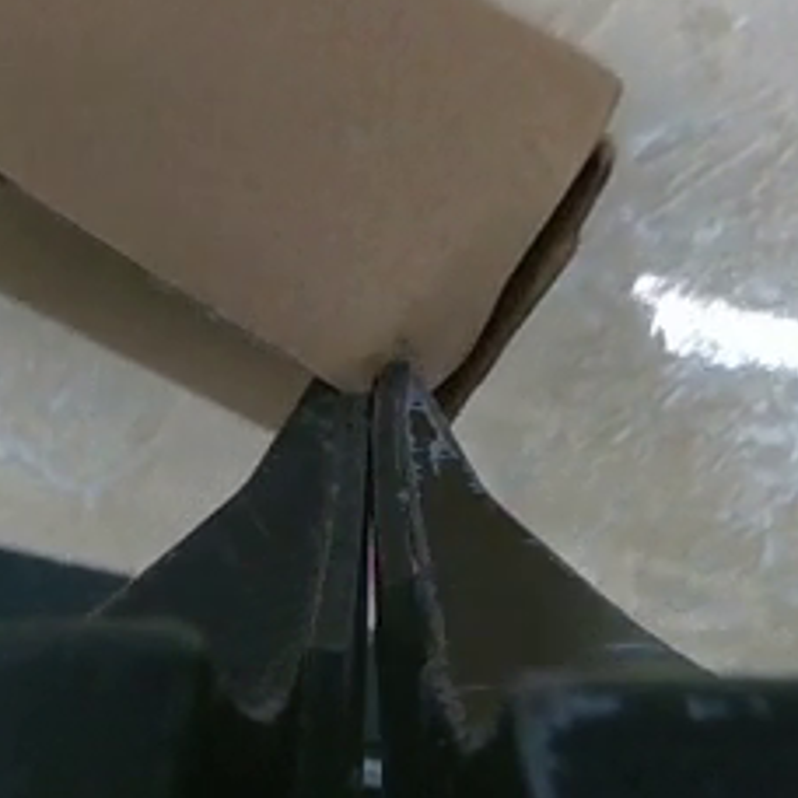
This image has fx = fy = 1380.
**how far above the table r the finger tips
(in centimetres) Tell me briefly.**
The fingertips are 11.1cm off the table.

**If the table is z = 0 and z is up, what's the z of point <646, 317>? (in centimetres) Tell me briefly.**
Point <646, 317> is 0.0cm above the table.

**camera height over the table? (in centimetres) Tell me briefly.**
The lens's height over the table is 25.3cm.

